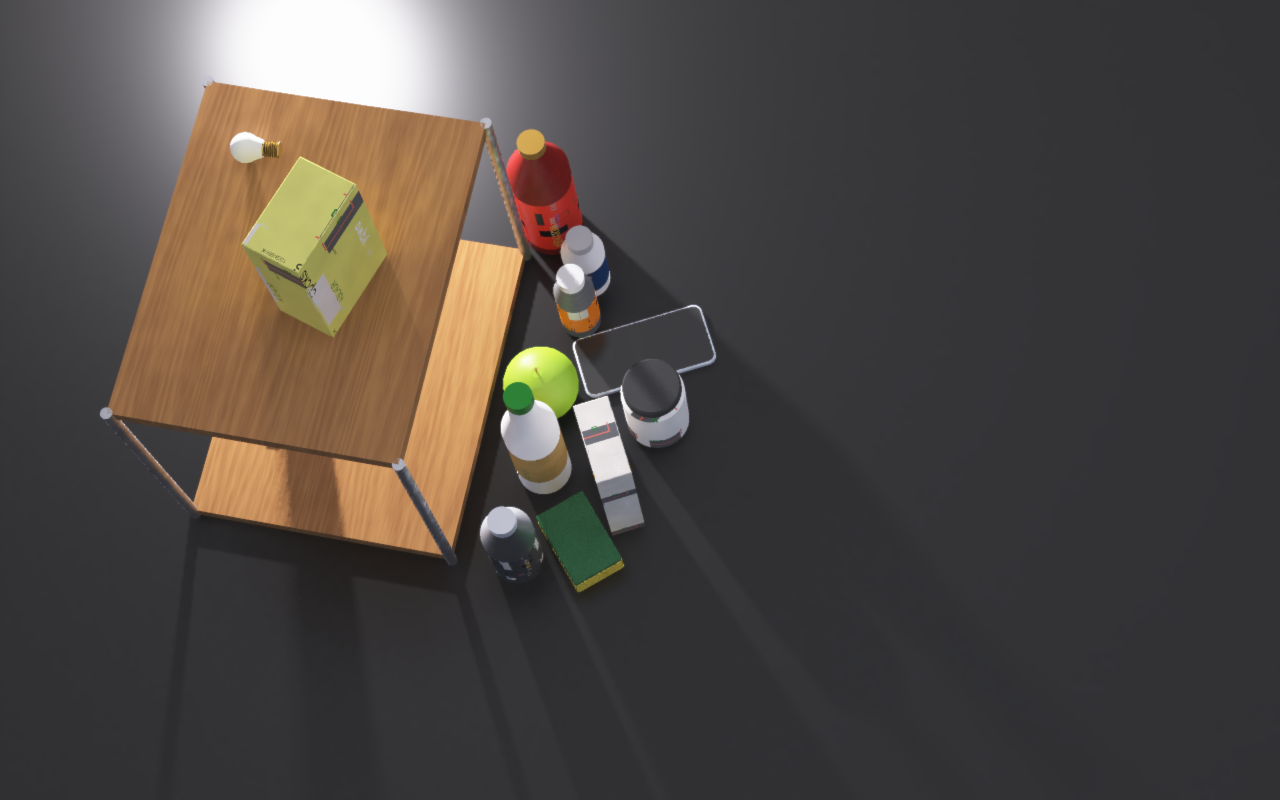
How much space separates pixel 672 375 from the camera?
2356 mm

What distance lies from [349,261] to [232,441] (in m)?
0.44

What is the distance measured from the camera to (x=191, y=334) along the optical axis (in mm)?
2174

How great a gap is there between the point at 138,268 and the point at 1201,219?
4.013 ft

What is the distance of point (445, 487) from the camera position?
242.9 centimetres

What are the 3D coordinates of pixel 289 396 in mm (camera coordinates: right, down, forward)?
(-341, -3, 2143)

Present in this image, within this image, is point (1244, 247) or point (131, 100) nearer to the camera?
point (1244, 247)

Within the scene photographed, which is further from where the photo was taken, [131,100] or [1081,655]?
[131,100]

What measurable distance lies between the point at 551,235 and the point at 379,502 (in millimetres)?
357

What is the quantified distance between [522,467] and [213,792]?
0.48 metres

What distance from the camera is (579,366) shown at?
2.48 metres

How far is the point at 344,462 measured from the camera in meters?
2.45

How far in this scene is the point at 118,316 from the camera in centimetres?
255.1

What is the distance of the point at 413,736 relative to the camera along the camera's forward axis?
235.2 cm

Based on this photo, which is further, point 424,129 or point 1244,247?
point 1244,247

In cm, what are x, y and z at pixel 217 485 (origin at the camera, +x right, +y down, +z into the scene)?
(-47.0, 9.5, 245.1)

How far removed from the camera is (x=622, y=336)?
248.5cm
